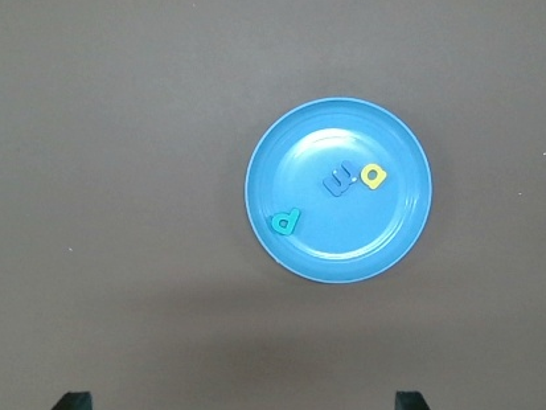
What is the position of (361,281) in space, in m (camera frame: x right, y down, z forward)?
(0.099, 0.085, 0.574)

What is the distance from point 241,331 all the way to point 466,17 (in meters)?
0.424

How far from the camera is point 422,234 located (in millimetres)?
568

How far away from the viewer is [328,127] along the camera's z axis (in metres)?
0.553

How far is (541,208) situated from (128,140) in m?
0.463

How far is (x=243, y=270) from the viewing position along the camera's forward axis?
1.890ft

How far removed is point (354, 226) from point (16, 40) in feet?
1.391

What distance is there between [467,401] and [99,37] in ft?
1.904

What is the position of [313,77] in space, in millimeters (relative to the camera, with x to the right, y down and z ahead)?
(45, -139, 558)

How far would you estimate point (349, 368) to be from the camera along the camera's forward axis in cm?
58.2

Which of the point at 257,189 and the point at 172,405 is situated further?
the point at 172,405

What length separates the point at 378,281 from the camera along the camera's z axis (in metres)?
0.573

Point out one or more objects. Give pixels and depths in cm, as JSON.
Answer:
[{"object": "blue plate", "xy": [380, 230], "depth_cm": 56.0}]

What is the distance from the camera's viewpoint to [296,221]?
560 millimetres

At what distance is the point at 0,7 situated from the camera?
56.0cm

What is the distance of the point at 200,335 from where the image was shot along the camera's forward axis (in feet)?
1.912

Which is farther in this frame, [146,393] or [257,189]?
[146,393]
